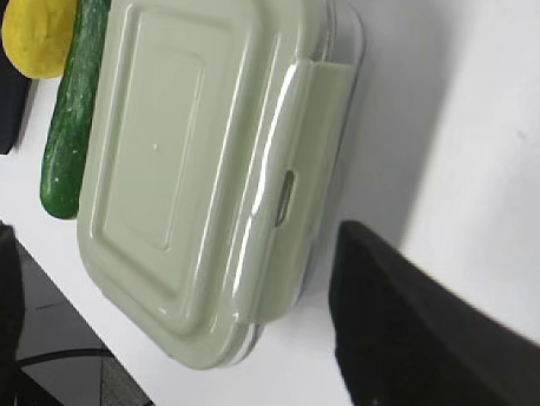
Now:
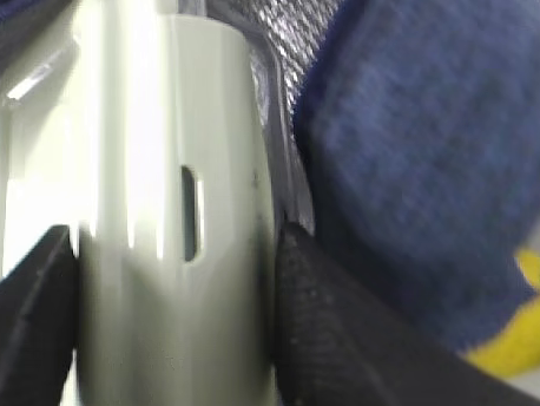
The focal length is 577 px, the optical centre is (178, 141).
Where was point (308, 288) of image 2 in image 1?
on the gripper
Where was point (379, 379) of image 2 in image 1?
on the gripper
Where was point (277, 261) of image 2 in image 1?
on the gripper
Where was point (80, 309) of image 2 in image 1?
on the gripper
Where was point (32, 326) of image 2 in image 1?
on the gripper
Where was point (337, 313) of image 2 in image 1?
on the gripper
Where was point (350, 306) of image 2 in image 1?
on the gripper
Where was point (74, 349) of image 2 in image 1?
on the gripper
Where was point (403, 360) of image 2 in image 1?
on the gripper
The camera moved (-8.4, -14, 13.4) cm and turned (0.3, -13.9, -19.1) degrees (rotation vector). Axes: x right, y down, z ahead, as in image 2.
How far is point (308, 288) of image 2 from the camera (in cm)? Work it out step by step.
In image 1: it moves with the camera, so can't triangulate
Estimated depth ≈ 9.4 cm
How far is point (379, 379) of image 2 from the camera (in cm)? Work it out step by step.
In image 1: it moves with the camera, so can't triangulate
Estimated depth ≈ 6.8 cm
